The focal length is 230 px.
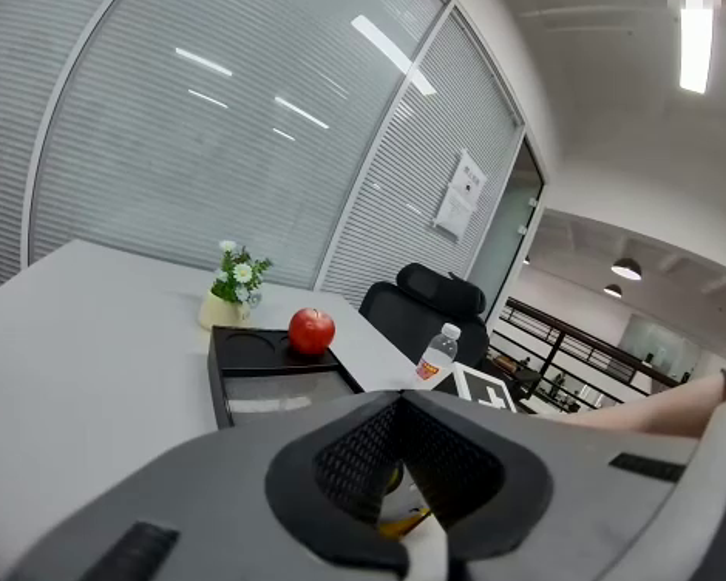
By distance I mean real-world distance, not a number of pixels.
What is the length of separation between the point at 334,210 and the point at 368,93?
1.684ft

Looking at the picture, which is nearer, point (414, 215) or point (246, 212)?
point (246, 212)

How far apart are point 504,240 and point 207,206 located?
2.459 meters

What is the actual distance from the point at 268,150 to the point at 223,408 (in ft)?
2.578

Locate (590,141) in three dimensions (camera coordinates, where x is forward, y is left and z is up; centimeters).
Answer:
(151.1, -244.4, 162.9)

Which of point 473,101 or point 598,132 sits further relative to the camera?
point 598,132

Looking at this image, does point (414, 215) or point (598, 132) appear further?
point (598, 132)

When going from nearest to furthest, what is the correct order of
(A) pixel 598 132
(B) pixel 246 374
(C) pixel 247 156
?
(B) pixel 246 374
(C) pixel 247 156
(A) pixel 598 132

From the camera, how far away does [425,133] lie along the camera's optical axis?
97.3cm

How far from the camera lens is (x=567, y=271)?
360.4 centimetres

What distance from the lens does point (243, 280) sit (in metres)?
0.434

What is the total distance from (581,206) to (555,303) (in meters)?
3.460

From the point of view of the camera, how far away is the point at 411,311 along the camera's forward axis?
36.87 inches

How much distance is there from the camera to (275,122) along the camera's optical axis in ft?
2.233

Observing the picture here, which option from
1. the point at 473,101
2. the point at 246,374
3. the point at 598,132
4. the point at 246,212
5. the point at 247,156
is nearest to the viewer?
the point at 246,374

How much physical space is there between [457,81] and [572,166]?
188.0 cm

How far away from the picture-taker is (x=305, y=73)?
2.082ft

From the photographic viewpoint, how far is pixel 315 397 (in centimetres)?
33.5

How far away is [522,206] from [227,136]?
254.0 centimetres

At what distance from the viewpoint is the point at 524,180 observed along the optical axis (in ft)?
6.451

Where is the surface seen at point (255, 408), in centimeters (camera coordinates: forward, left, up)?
(27.7, 13.8, -14.9)

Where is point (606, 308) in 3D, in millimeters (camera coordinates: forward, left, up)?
(3310, -4996, -491)

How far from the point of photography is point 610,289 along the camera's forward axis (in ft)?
10.130
